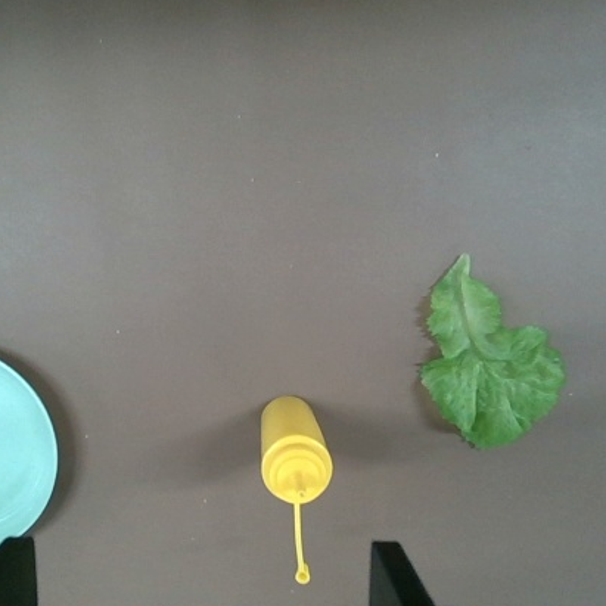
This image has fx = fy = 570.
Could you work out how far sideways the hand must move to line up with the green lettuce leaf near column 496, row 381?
236 mm to the right.
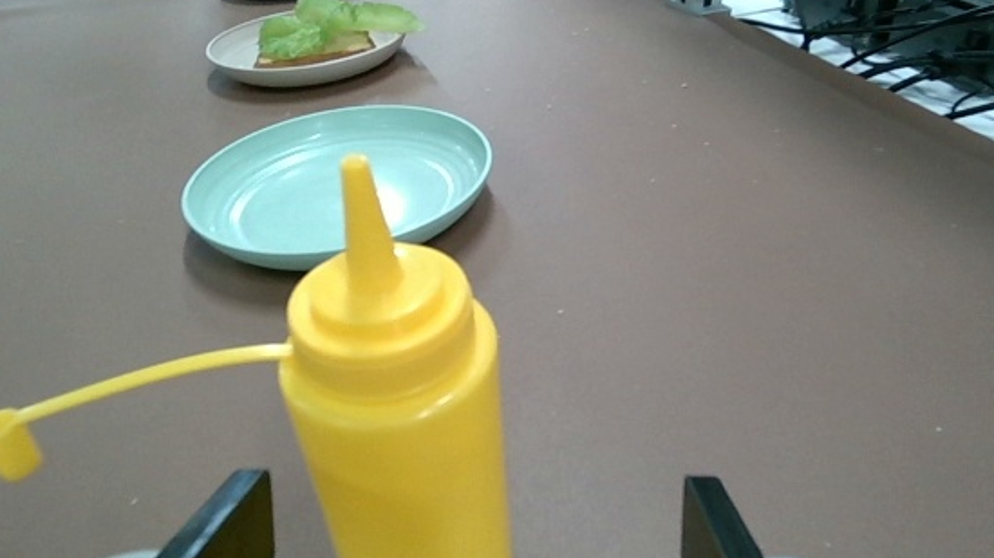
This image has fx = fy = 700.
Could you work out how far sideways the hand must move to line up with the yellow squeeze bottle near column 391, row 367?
16 mm to the left.
